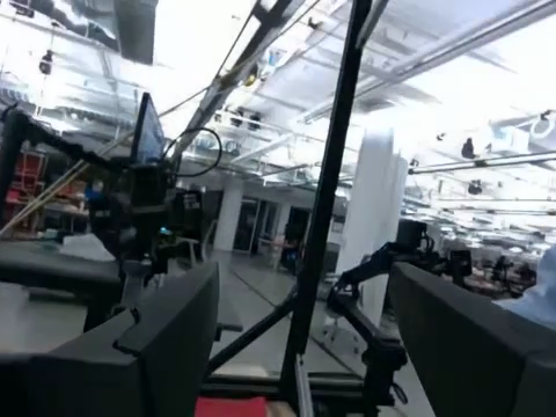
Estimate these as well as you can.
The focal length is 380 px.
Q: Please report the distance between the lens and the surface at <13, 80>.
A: 15.1 ft
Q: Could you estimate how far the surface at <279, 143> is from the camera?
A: 17.4 ft
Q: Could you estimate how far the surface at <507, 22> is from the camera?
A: 8.9 ft
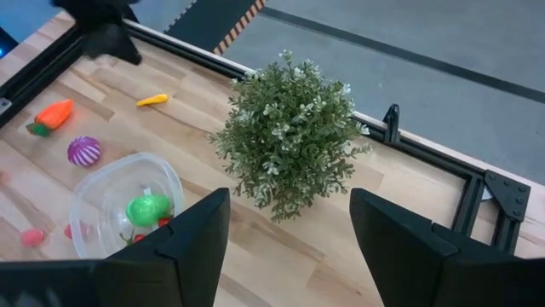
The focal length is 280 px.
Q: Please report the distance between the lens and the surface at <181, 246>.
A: 0.2 ft
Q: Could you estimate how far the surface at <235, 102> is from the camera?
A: 1.2 ft
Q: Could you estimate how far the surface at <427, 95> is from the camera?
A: 5.2 ft
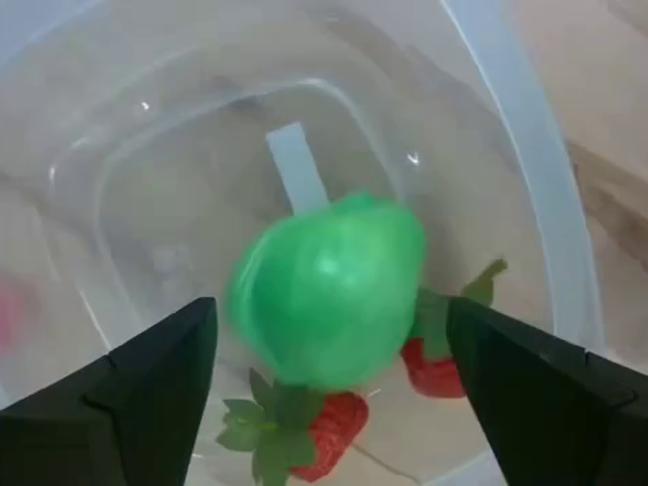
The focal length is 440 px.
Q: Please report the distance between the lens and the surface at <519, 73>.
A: 0.5 ft
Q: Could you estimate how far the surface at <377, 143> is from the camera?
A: 0.5 ft
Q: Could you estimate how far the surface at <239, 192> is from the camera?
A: 0.5 ft
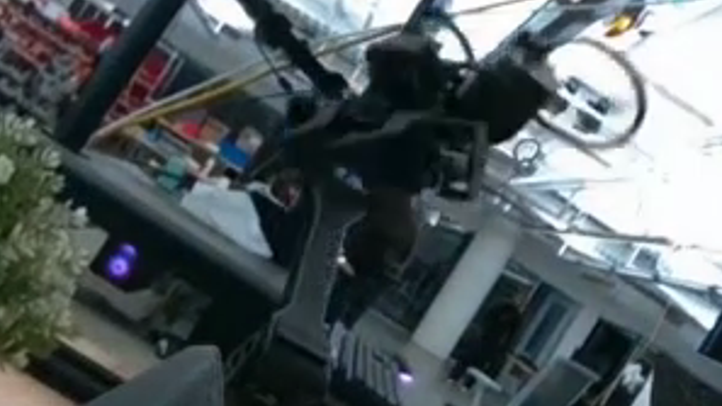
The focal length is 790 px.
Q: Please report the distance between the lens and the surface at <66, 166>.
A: 3.7 ft
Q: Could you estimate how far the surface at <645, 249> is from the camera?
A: 15.1 ft
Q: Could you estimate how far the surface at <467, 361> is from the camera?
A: 14.4 ft
